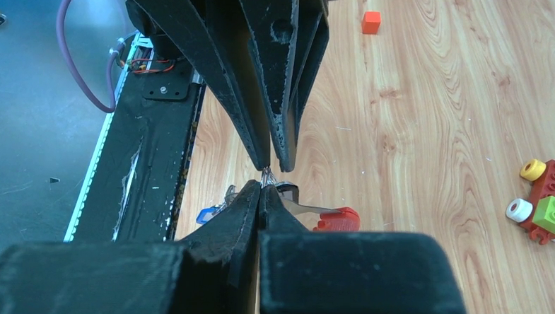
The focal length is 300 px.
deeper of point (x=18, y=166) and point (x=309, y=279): point (x=18, y=166)
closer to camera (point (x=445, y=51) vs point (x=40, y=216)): point (x=40, y=216)
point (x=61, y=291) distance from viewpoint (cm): 3.0
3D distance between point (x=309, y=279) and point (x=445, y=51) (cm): 57.2
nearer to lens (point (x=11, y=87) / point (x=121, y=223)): point (x=121, y=223)
